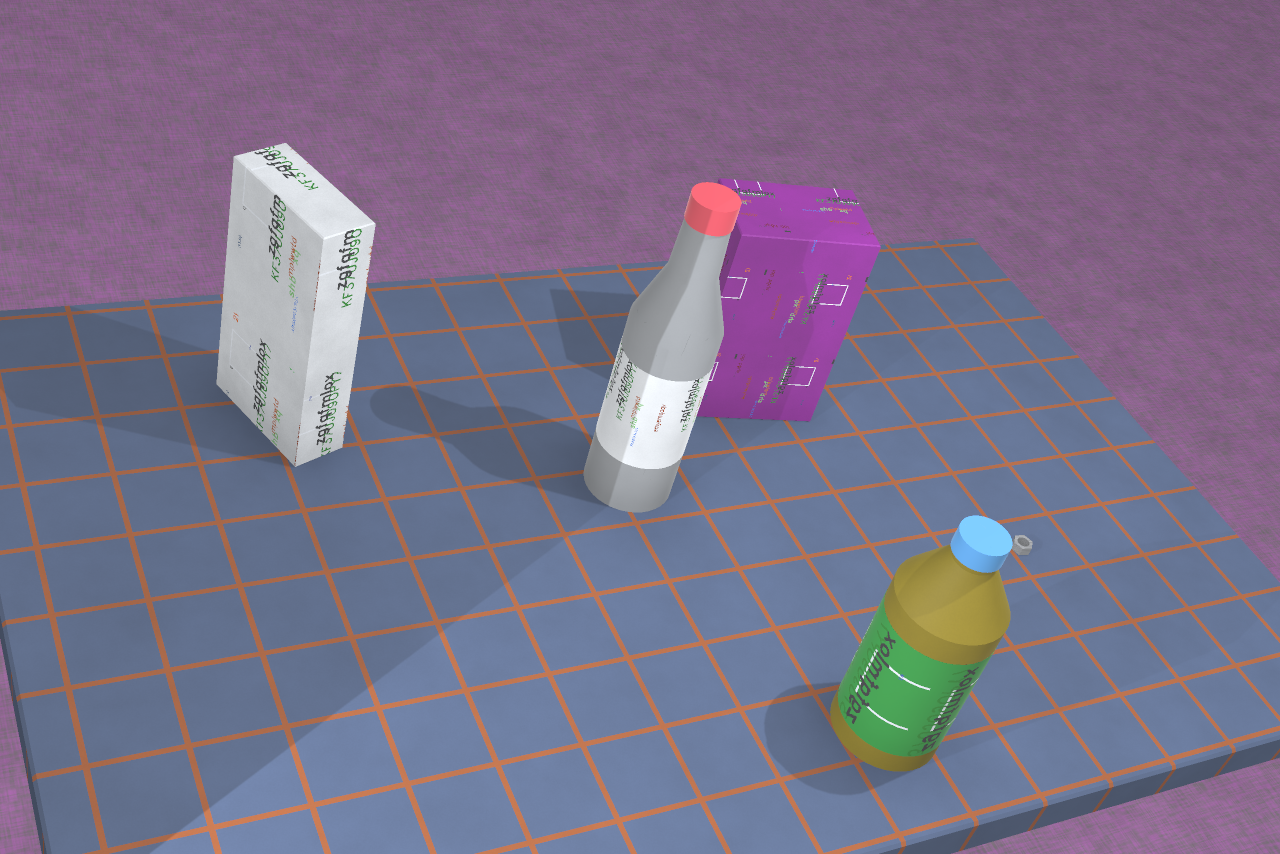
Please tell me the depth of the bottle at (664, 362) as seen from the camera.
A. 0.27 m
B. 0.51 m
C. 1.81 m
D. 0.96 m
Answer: D
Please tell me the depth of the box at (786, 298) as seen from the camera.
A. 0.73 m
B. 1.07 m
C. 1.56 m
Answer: B
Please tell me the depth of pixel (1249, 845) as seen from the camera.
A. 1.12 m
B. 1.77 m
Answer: B
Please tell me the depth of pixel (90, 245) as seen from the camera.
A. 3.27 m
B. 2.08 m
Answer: B
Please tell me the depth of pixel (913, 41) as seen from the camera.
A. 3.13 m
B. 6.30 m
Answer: A
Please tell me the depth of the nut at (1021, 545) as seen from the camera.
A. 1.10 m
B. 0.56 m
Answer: A
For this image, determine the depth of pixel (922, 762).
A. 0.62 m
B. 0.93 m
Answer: B
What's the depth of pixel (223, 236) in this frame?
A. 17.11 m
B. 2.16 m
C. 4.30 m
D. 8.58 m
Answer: B
